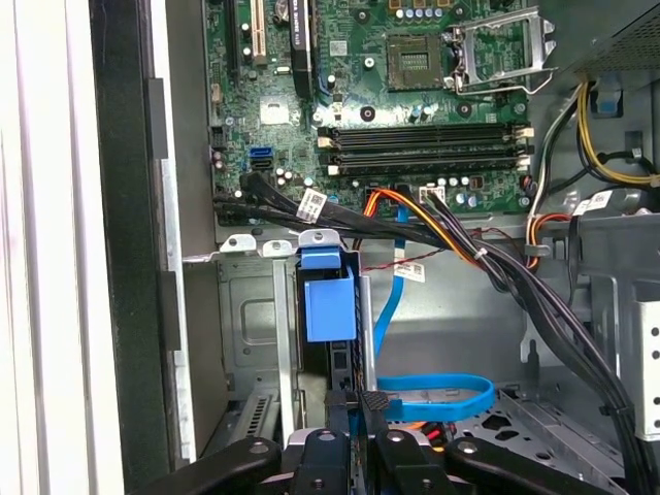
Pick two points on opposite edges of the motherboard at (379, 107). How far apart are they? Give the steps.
Actual size ≈ 24.5 cm
Opposite edges: (209, 107), (526, 107)
Size in pixels = 526 - 209 = 317 px
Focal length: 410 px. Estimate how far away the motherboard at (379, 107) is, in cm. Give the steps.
Depth = focal length * actual size / size in pixels = 410 * 24.5 / 317 = 31.7 cm
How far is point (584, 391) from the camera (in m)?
0.28
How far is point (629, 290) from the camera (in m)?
0.22
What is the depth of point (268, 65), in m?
0.31
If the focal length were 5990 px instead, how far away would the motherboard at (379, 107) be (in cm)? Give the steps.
Depth = focal length * actual size / size in pixels = 5990 * 24.5 / 317 = 462.9 cm
